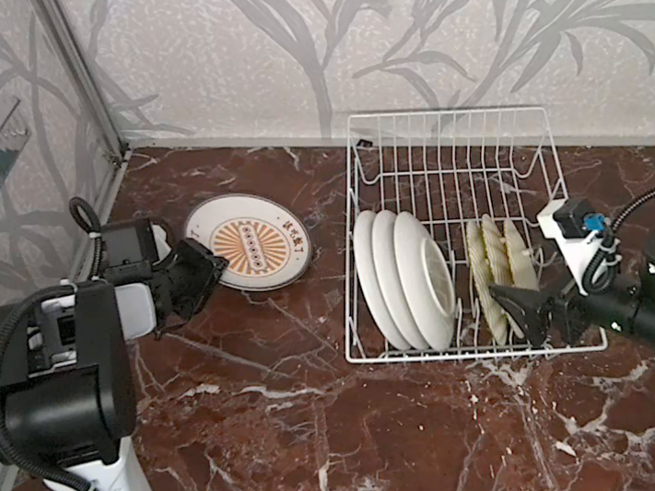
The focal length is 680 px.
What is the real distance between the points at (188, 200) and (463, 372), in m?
0.555
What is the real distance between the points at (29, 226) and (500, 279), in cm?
70.7
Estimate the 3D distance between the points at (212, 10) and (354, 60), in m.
0.240
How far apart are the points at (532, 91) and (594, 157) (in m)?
0.164
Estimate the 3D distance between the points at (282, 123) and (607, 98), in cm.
59.3
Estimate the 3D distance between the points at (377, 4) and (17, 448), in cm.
78.6
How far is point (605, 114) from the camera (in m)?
1.251
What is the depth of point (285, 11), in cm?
107.0
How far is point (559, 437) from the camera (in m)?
0.894
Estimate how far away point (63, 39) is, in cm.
106.1
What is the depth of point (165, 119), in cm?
124.0
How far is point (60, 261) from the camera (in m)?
1.098
